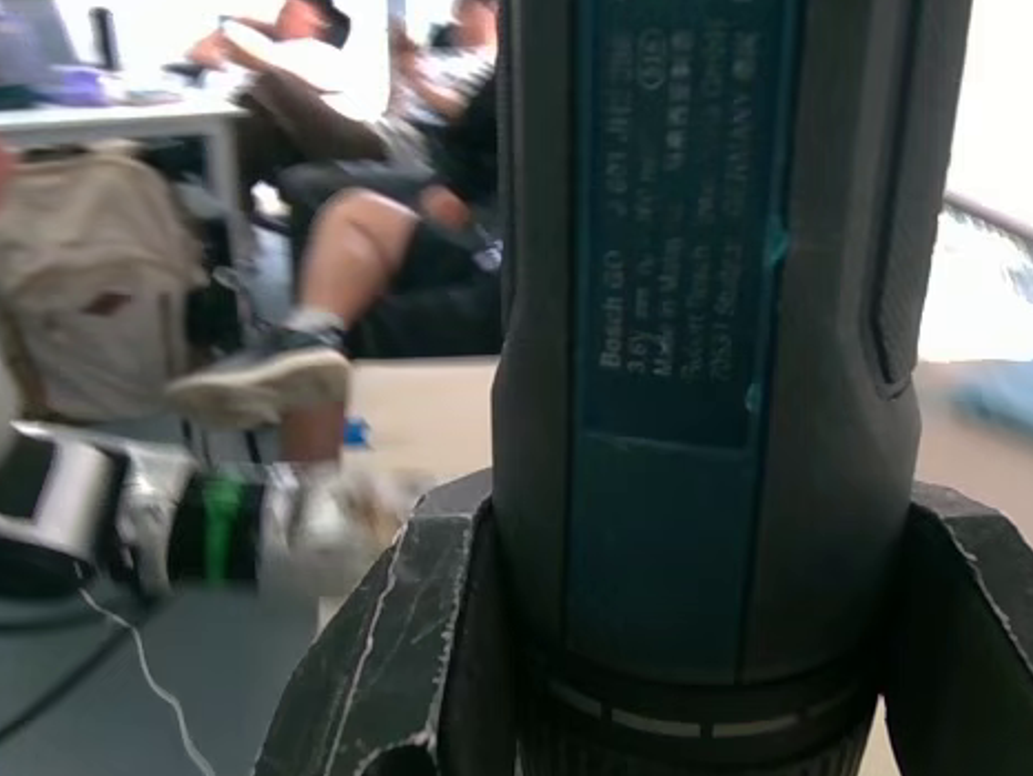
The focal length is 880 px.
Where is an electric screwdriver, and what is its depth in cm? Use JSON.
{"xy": [732, 47], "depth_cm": 5.6}
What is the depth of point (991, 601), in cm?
6.5
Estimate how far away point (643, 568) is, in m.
0.069
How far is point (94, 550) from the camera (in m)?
0.351
